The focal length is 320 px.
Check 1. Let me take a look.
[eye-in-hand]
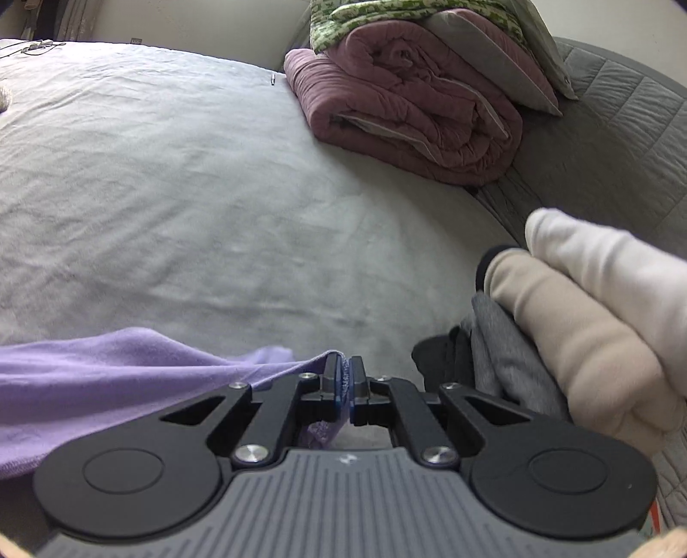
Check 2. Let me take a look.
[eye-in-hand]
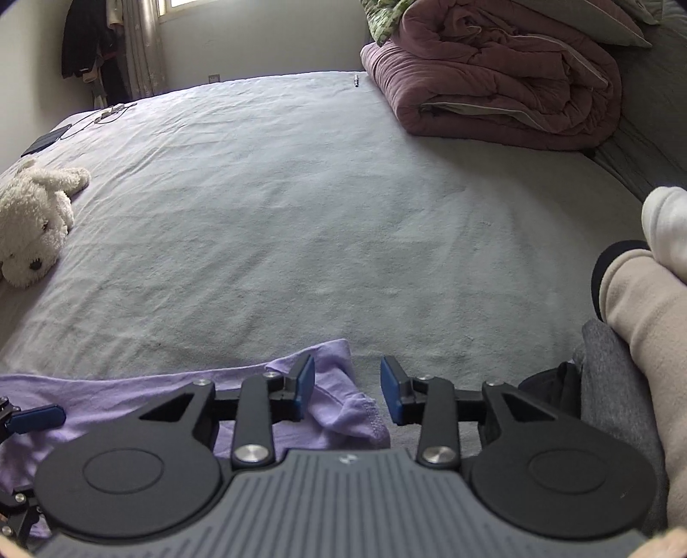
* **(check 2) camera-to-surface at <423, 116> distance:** 485 millimeters.
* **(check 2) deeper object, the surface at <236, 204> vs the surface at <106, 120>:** The surface at <106, 120>.
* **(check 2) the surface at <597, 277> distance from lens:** 147 millimeters.
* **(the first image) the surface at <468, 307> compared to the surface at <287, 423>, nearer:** The surface at <287, 423>.
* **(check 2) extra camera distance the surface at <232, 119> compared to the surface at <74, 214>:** 228 millimeters.
